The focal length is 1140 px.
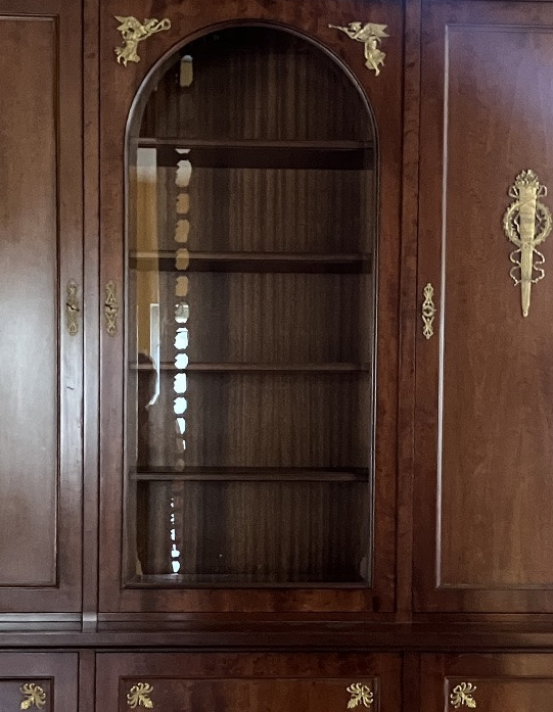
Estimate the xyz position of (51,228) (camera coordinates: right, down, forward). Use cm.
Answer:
(-52, -29, 263)

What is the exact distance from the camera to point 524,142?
275 cm

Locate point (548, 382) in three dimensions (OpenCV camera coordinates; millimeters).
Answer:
(648, 65, 2739)

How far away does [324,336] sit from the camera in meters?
2.81

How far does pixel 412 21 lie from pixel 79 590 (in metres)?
1.54

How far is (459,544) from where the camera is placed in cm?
269

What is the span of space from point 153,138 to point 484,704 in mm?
1556

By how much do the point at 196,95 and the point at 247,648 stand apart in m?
1.32

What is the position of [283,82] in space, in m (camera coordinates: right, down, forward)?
(0.02, -0.66, 2.80)

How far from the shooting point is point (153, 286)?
107 inches

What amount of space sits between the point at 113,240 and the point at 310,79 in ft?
2.05

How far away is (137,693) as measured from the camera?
8.51ft

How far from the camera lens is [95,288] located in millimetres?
2635

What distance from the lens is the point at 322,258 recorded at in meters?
2.81

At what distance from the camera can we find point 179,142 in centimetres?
275

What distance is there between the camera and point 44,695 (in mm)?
2582

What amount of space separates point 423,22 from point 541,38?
282 mm

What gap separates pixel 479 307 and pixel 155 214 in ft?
2.62
